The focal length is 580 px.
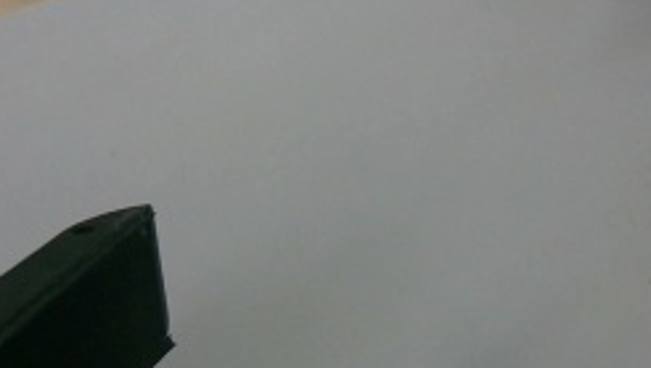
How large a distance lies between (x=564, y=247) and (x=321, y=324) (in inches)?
3.68

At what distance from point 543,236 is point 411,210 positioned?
0.170 ft

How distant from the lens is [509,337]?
18.3cm

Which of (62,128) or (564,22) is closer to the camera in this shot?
(62,128)

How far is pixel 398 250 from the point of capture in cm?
21.2

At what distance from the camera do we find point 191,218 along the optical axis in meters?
0.234

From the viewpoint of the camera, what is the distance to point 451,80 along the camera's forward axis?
0.279 meters

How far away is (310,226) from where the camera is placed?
0.225 m

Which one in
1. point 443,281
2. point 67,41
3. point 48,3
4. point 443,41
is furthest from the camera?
point 48,3

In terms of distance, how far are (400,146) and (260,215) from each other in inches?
2.66

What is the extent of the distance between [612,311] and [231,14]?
0.258 metres

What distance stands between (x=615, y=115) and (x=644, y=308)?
10.3cm

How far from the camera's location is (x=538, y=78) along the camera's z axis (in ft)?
0.904

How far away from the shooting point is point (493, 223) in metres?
0.216

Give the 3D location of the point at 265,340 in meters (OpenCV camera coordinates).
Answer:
(-0.019, 0.051, 0.193)

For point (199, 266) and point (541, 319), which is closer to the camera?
point (541, 319)

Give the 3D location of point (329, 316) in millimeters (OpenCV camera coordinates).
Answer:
(2, 45, 196)

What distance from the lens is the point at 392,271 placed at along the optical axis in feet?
0.677

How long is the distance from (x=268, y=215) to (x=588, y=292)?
123mm

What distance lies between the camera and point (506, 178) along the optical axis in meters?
0.232

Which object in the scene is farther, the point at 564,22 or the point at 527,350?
the point at 564,22

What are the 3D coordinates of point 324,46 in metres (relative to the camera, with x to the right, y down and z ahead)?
(0.000, -0.074, 0.309)

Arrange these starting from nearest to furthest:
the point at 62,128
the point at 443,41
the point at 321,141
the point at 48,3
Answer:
the point at 321,141 → the point at 62,128 → the point at 443,41 → the point at 48,3
